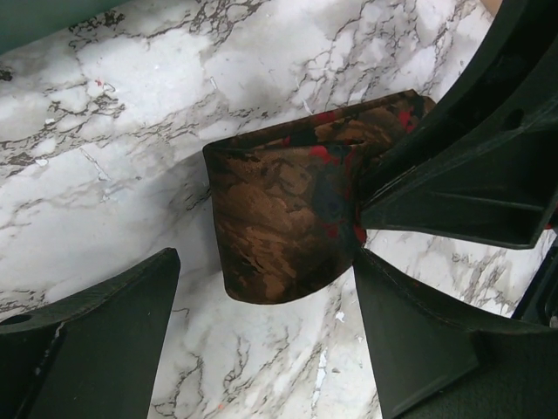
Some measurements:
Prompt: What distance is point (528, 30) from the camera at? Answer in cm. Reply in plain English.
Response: Point (528, 30) appears at a camera distance of 14.5 cm.

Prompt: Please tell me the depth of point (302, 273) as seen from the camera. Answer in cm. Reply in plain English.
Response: From where the picture was taken, point (302, 273) is about 14.9 cm away.

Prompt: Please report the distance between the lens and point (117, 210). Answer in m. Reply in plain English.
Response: Along the camera's viewing axis, point (117, 210) is 0.156 m out.

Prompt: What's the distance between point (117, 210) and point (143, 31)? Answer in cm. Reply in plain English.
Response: distance from point (117, 210) to point (143, 31) is roughly 8.7 cm

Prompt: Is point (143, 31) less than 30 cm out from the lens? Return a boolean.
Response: True

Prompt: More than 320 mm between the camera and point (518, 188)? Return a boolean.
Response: False

